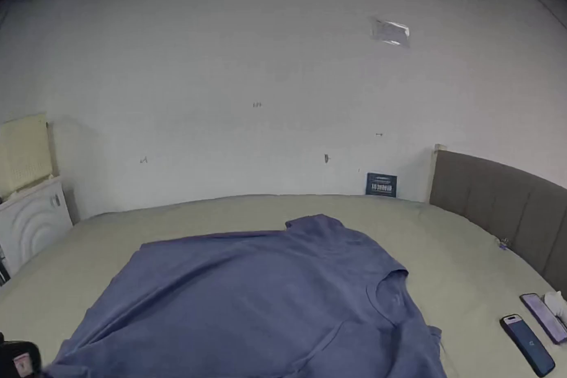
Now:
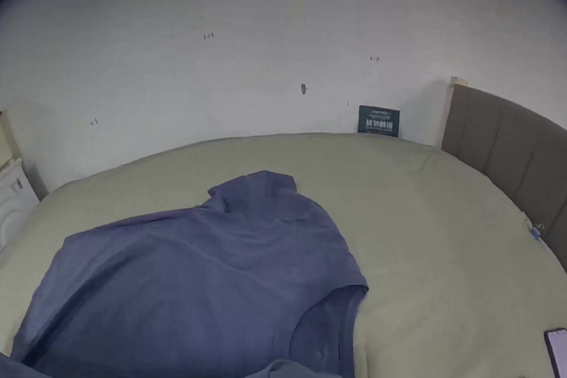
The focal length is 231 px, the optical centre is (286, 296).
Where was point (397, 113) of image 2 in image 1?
[394, 178]
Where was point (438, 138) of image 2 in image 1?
[427, 194]
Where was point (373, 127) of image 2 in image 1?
[377, 190]
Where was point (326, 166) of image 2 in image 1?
[355, 216]
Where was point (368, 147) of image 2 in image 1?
[377, 203]
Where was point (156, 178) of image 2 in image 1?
[218, 215]
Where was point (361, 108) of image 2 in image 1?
[368, 175]
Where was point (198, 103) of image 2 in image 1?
[242, 162]
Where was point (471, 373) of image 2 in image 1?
[477, 309]
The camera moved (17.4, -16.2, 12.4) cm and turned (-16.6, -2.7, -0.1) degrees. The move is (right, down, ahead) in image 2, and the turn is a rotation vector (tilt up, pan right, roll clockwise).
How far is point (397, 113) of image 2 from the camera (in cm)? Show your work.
In image 1: (394, 178)
Lens distortion: too large to triangulate
Depth ~ 68.2 cm
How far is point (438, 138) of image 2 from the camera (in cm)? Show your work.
In image 1: (427, 194)
Lens distortion: too large to triangulate
Depth ~ 70.3 cm
